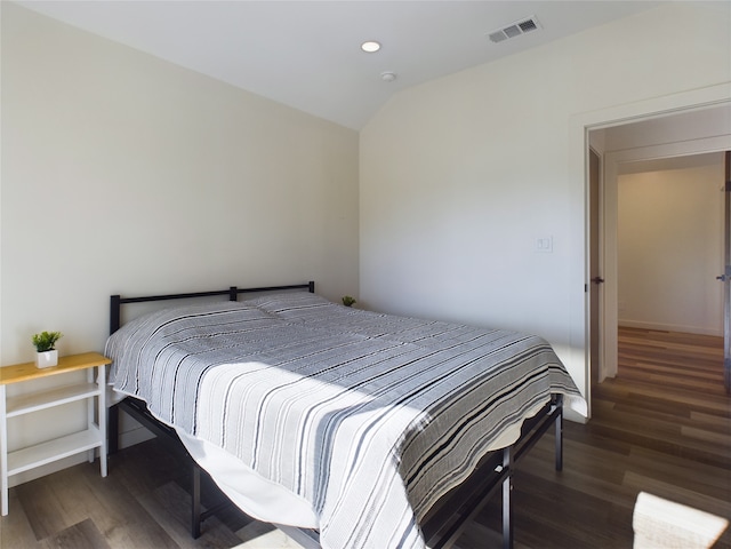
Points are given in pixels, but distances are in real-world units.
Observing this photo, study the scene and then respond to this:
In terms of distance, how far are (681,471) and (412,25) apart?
3.10m

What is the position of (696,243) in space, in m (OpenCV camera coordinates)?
(4.64, -0.44, 5.45)

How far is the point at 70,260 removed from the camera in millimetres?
2221

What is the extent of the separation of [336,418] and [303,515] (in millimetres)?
319

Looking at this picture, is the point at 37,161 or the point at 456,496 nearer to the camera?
the point at 456,496

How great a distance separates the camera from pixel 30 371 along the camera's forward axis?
1934mm

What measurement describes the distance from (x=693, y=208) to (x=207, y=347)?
6.56 meters

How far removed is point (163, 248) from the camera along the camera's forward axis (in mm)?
2617

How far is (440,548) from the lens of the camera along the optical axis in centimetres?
116

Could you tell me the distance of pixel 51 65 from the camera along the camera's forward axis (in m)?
2.15

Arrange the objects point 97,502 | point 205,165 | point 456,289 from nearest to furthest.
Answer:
point 97,502, point 205,165, point 456,289

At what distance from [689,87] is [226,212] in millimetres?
3124

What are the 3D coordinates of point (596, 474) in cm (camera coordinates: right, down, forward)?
(126, 109, 212)

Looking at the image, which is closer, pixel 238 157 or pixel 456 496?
pixel 456 496

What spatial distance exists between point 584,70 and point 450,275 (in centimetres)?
177

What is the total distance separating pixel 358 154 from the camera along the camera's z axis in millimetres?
4070

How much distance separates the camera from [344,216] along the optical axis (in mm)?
3934

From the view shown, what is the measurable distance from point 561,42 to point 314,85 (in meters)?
1.88

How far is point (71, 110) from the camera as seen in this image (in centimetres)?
222

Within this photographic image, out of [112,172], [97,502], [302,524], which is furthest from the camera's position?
[112,172]

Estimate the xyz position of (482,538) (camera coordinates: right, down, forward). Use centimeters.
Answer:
(50, 112, 165)

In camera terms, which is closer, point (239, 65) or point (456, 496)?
point (456, 496)

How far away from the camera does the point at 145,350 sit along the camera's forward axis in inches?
79.1
